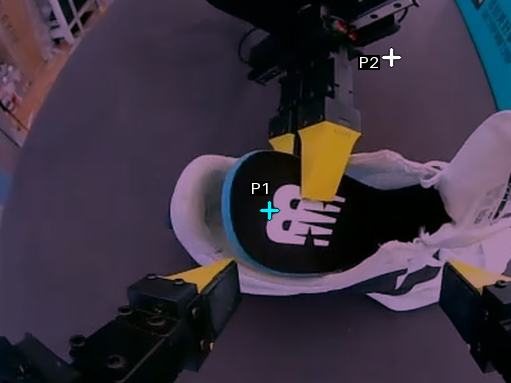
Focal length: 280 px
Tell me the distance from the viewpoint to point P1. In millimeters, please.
133 mm, roughly.
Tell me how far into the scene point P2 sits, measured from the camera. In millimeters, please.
Estimated at 302 mm.
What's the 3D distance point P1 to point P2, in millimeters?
That's roughly 296 mm.
